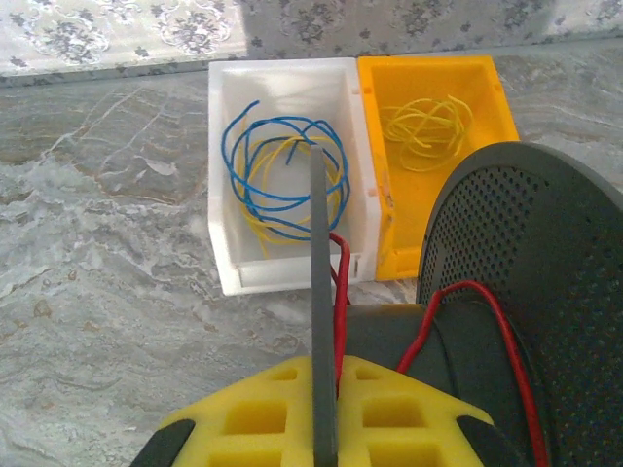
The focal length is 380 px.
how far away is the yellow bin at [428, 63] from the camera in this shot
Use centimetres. 32.1 cm
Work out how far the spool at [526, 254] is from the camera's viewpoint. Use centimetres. 10.9 cm
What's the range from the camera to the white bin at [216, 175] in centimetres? 27.6 cm
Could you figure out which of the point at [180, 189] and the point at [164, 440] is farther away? The point at [180, 189]
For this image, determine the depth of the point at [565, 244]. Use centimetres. 9.5 cm
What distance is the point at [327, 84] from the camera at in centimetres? 32.7 cm
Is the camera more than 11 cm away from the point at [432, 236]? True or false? True
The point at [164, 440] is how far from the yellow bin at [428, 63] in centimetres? 33.7 cm
